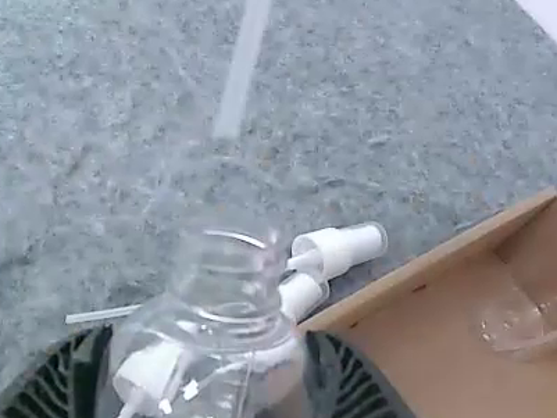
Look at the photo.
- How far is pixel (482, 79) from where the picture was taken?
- About 47.6 centimeters.
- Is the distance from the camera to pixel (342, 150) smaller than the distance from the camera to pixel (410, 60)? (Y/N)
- Y
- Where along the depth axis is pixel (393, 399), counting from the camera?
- It's about 10.7 centimeters away.
